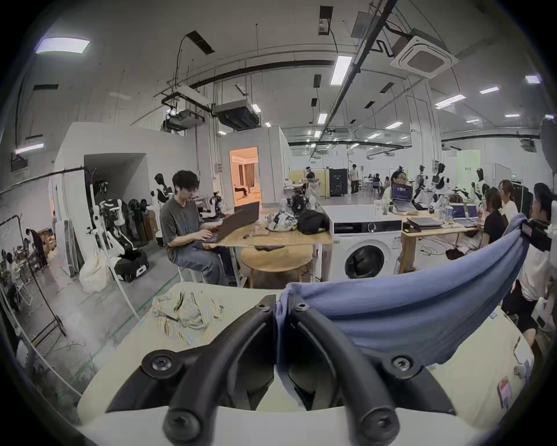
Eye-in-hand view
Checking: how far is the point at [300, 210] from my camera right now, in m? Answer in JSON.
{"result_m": 2.40}

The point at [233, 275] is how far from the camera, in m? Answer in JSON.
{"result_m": 1.61}

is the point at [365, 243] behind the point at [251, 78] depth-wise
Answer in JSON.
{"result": false}

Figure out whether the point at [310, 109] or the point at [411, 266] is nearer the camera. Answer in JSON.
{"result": "point at [411, 266]"}

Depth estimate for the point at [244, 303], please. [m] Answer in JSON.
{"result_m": 0.77}

